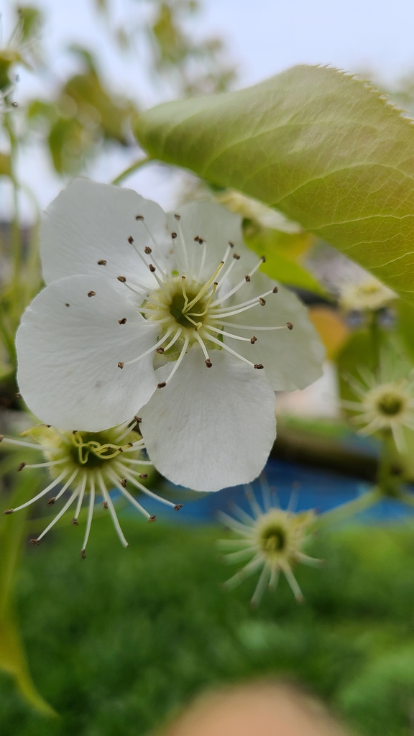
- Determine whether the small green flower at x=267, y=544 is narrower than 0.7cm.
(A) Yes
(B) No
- B
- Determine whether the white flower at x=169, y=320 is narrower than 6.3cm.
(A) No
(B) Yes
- B
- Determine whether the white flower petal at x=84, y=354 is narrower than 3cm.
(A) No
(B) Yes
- B
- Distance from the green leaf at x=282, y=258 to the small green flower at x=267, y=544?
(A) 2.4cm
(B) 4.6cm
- B
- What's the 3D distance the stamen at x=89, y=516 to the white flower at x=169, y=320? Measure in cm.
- 2.4cm
